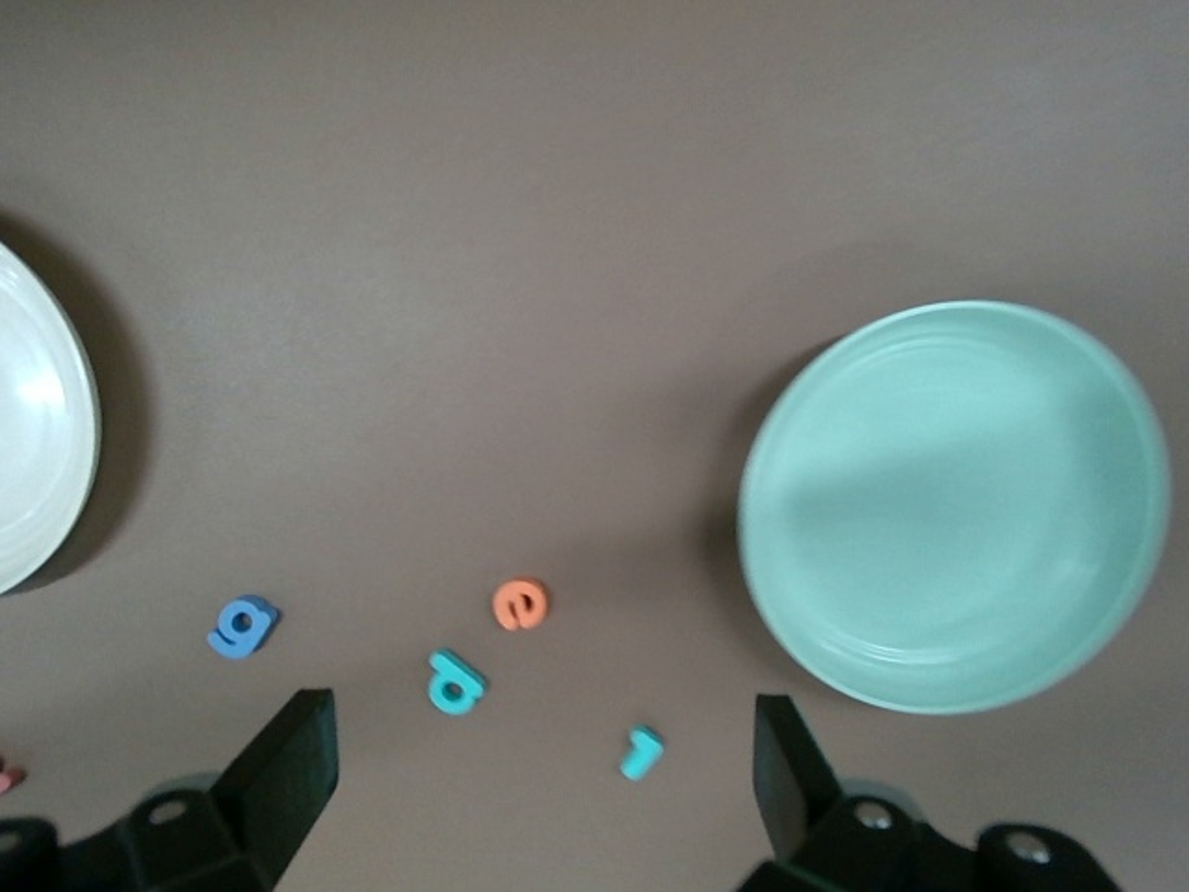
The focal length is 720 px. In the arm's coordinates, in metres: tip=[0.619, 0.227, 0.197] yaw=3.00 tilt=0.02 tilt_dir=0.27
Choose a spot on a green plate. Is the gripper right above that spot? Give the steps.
Green plate: at (955, 493)
Spot straight below the gripper: (582, 518)
Gap right in the picture ~ 0.185 m
Gap up in the picture ~ 0.012 m
Picture right, in the arm's axes = (cos(yaw), sin(yaw)) = (cos(3.00), sin(3.00)) = (-0.990, 0.141)
Picture up, in the arm's axes = (-sin(yaw), cos(yaw)) = (-0.141, -0.990)
Move = gap right * picture right + gap up * picture up = 0.185 * (-0.990, 0.141) + 0.012 * (-0.141, -0.990) = (-0.185, 0.014) m
Goal = tip + move = (0.619, 0.227) + (-0.185, 0.014) = (0.434, 0.241) m
Distance to move = sqrt((-0.185)**2 + 0.014**2) = 0.186 m
Lined up (within 0.02 m)? 0.186 >= 0.02, so no
